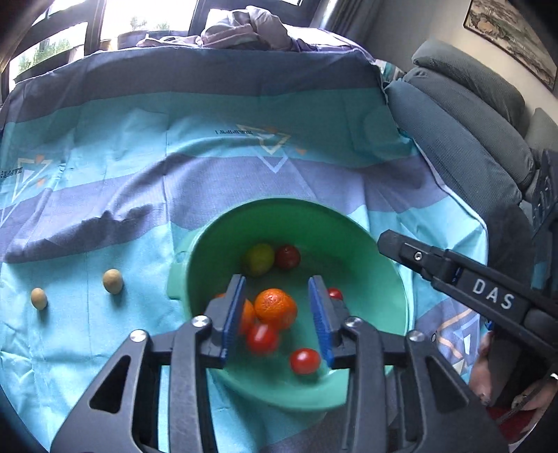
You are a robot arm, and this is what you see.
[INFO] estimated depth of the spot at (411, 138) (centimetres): 53.5
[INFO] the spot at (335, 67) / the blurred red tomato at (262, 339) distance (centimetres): 61.2
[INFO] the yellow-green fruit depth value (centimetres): 23.0
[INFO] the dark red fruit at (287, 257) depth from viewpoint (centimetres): 24.3
